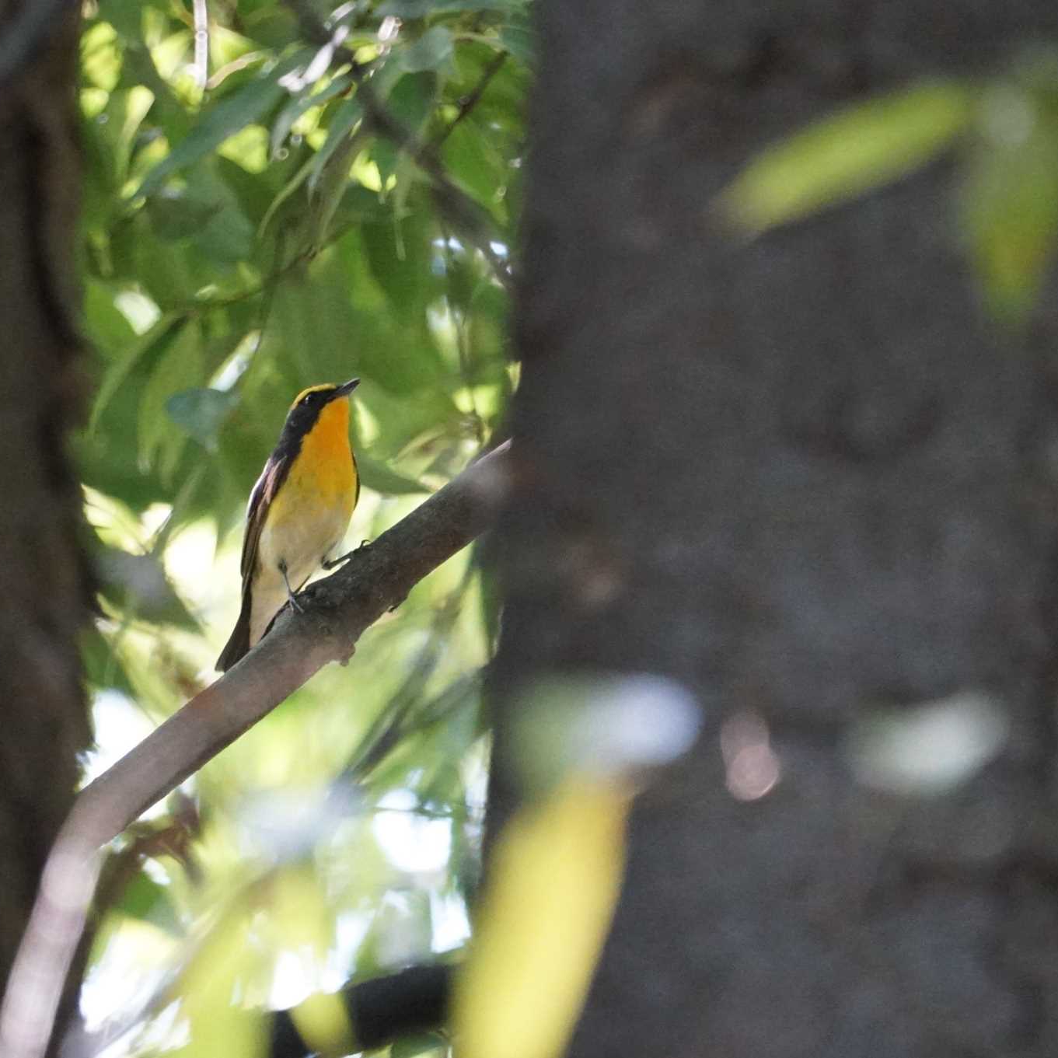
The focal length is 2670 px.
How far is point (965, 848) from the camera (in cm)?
37.3
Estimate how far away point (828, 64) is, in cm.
38.3
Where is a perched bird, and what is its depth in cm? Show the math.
Location: (295, 509)
Edges: (225, 668), (343, 382)
Apparent size = √((343 - 225)² + (668 - 382)²) = 309 px
Actual size ≈ 12.0 cm
Depth = focal length × actual size / apparent size = 2670 × 12.0 / 309 = 103.7 cm
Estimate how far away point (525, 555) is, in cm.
38.5
